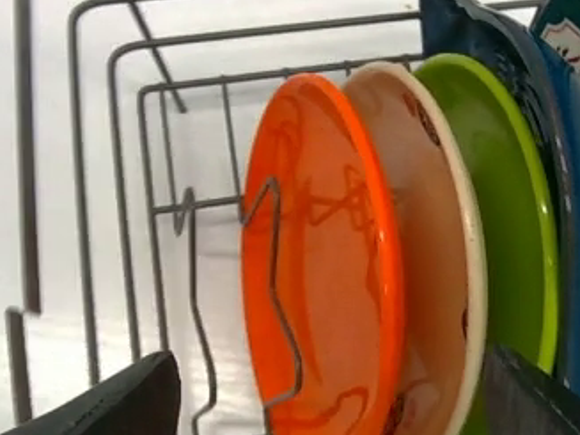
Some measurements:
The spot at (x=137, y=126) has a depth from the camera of 36 centimeters.
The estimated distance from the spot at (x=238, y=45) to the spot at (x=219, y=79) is 4 centimeters.
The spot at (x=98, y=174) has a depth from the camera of 35 centimeters.
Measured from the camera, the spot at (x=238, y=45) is 38 centimeters away.
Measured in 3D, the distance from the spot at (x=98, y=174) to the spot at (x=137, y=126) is 3 centimeters.
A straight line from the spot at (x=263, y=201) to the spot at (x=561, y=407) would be 20 centimeters long.
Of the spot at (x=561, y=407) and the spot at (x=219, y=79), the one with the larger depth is the spot at (x=219, y=79).
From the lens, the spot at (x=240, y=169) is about 35 centimeters away.
